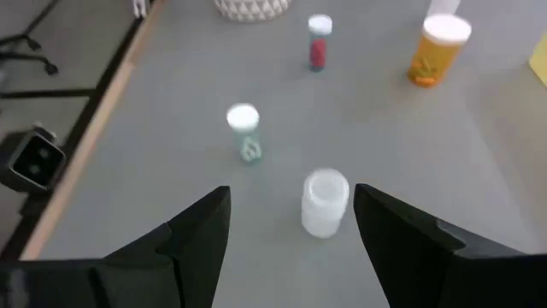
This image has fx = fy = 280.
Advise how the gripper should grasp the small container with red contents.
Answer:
Gently, around its sides
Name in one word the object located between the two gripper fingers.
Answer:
Bottle
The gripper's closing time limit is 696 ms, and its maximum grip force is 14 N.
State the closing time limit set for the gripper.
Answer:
696 ms
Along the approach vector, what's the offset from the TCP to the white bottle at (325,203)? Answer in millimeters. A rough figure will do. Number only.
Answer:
64
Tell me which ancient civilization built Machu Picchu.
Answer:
Machu Picchu was built by the Inca civilization.
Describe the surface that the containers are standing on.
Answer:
A smooth grey tabletop
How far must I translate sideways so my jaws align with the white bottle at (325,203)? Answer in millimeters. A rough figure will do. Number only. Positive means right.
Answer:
25
